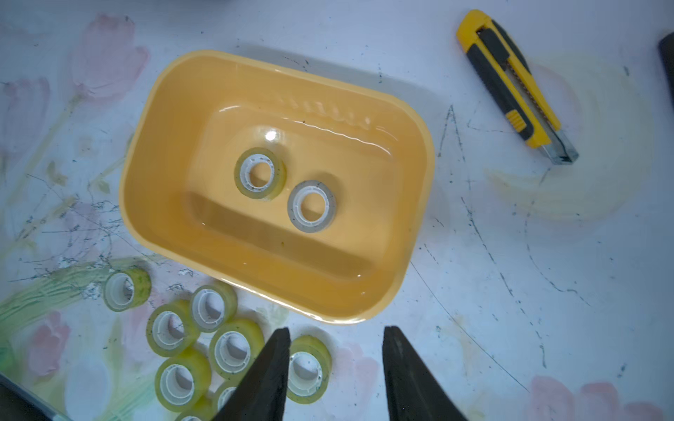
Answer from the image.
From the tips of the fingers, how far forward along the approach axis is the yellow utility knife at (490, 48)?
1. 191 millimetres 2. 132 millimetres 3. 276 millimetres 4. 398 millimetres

1.

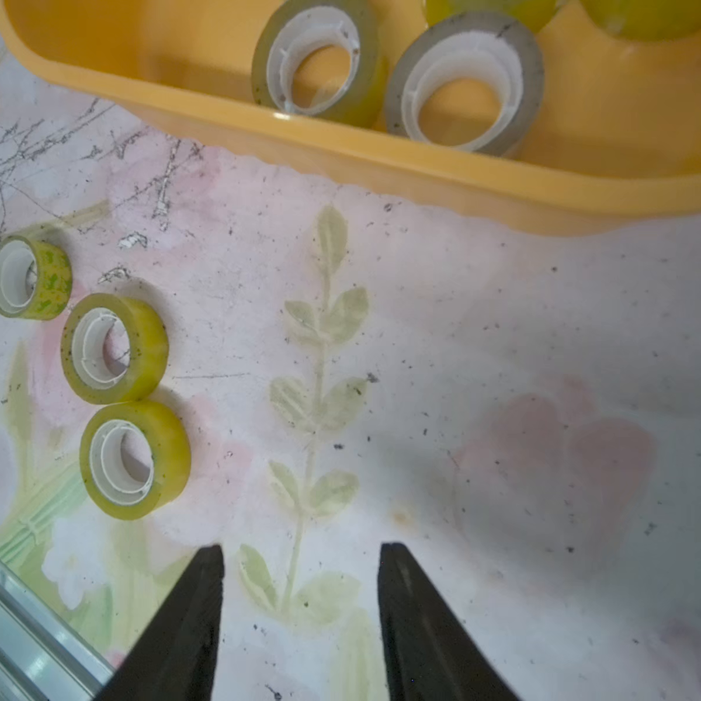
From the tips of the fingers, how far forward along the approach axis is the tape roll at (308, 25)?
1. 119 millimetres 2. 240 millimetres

1.

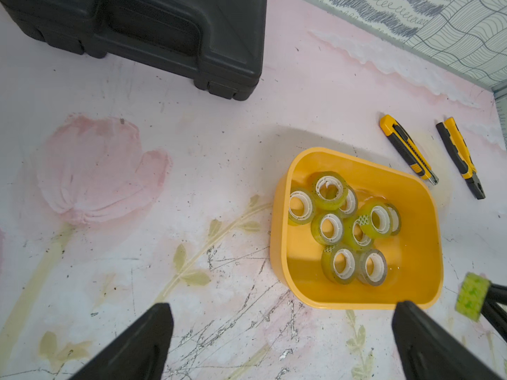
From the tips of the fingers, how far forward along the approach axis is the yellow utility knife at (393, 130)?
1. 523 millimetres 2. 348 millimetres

2.

